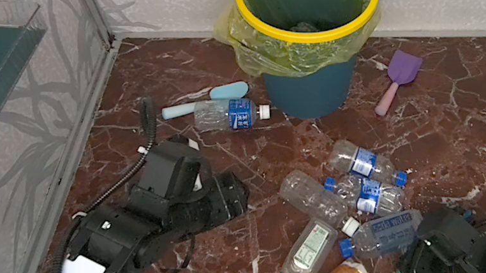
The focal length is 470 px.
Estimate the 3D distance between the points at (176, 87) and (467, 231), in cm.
75.4
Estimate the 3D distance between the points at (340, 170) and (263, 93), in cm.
27.0
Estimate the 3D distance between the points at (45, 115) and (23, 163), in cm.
12.1
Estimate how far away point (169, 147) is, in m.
0.587
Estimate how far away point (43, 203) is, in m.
0.997
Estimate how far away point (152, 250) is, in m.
0.520
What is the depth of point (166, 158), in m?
0.557
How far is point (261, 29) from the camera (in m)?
0.836
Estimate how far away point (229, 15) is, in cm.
91.2
